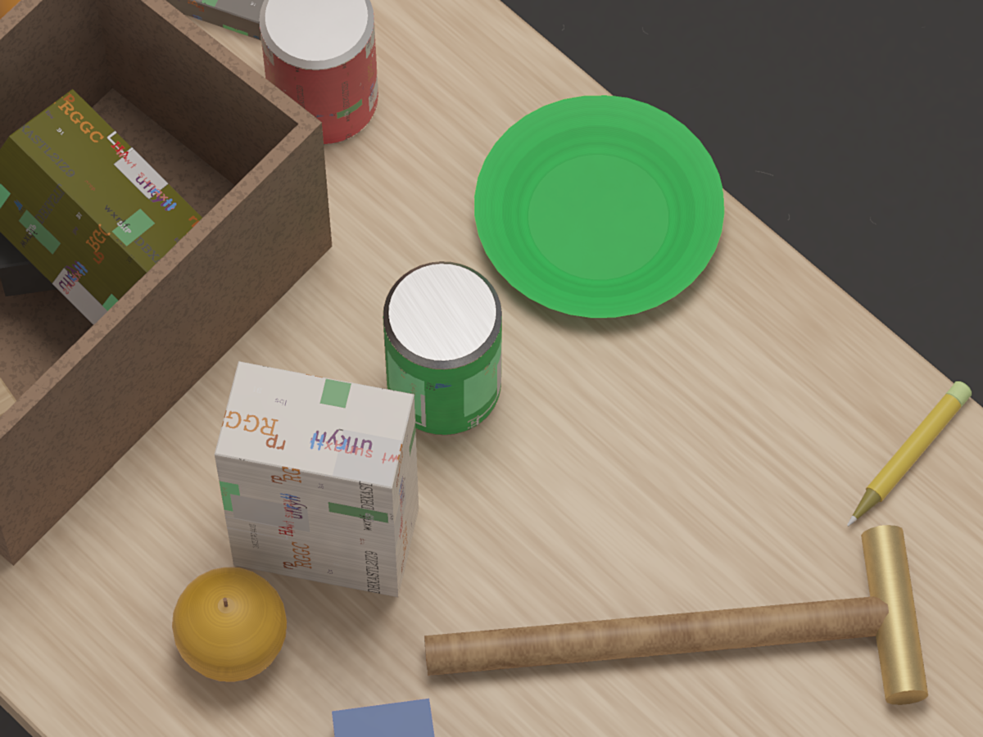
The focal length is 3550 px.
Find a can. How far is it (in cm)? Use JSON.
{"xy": [323, 60], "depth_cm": 227.1}
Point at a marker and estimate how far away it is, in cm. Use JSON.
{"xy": [912, 448], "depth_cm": 226.5}
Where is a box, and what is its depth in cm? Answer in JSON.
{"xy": [319, 478], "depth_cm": 208.3}
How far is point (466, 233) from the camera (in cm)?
234.3
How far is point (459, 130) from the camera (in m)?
2.375
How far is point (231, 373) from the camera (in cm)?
230.0
